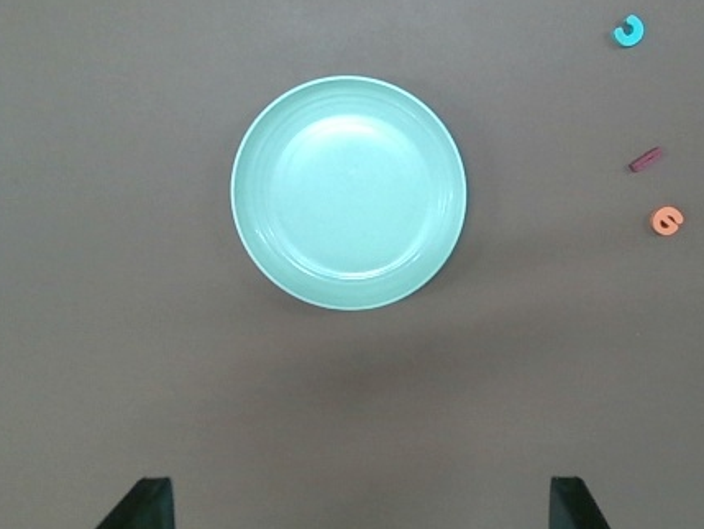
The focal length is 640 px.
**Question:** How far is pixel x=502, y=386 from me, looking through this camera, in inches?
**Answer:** ~23.2 in

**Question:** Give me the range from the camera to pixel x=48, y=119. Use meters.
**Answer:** ~0.561 m

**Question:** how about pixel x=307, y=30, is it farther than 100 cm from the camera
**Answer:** no

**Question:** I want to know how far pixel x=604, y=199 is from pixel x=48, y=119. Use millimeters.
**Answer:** ~488 mm

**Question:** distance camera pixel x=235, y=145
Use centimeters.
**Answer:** ~55.6 cm

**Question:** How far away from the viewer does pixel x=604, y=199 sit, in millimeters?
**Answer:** ~547 mm

